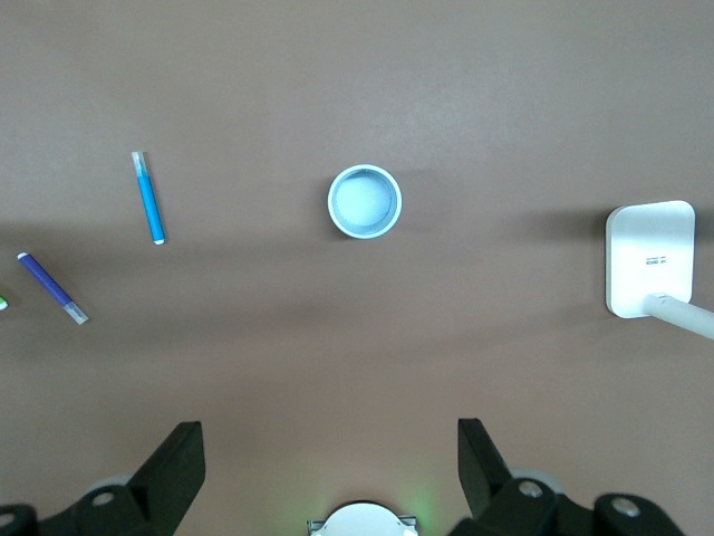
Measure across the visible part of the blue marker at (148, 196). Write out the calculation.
Actual span ≈ 13.1 cm
Edges: (137, 152), (160, 243)
Span in pixels = √((160 - 137)² + (243 - 152)²) = 94 px
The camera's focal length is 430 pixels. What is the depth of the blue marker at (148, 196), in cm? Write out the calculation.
Distance = focal length · actual span / span in pixels = 430 · 13.1 / 94 = 59.9 cm
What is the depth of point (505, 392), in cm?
69.0
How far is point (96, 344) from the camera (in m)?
0.675
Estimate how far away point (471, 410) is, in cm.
69.7
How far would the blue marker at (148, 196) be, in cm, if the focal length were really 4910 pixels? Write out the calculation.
Distance = focal length · actual span / span in pixels = 4910 · 13.1 / 94 = 684.3 cm
